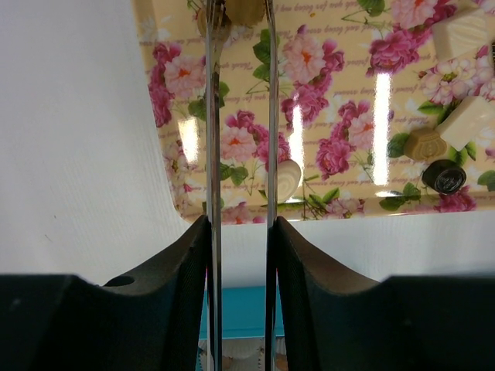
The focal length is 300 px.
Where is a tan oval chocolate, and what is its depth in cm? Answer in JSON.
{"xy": [425, 144], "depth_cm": 22.5}
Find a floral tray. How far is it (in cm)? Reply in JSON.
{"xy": [363, 80], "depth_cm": 22.4}
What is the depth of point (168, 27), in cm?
21.8
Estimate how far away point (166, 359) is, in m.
0.068
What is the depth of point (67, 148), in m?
0.264
